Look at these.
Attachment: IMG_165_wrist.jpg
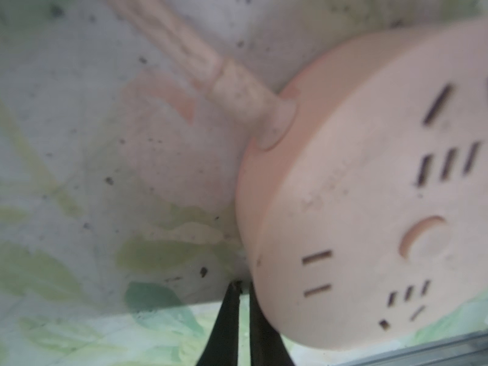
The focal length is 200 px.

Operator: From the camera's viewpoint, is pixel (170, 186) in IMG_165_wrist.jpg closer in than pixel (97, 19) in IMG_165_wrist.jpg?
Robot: no
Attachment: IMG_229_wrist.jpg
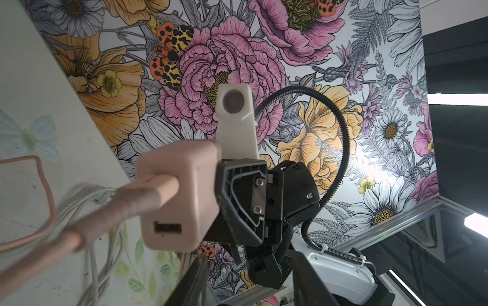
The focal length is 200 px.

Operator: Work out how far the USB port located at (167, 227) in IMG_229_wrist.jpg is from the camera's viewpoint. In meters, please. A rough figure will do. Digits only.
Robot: 0.08
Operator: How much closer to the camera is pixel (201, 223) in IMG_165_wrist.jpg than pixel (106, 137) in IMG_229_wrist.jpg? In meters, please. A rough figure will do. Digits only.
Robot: 0.48
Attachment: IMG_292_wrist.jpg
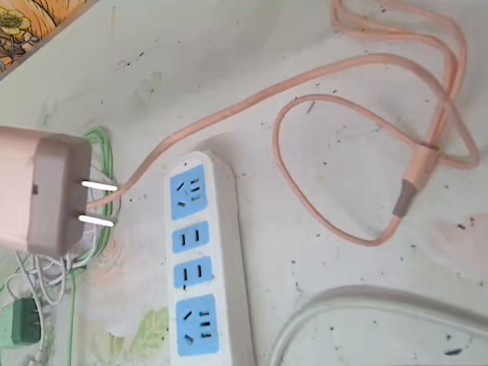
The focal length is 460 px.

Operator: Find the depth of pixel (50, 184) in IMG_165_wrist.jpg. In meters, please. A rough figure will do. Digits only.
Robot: 0.06
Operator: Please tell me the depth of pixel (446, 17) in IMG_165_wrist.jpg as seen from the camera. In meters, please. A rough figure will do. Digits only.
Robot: 0.06
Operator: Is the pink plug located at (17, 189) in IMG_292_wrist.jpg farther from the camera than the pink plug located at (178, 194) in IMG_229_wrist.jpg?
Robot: yes
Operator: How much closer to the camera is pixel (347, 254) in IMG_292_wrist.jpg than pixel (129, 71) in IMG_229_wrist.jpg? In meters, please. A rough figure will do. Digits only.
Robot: 0.23
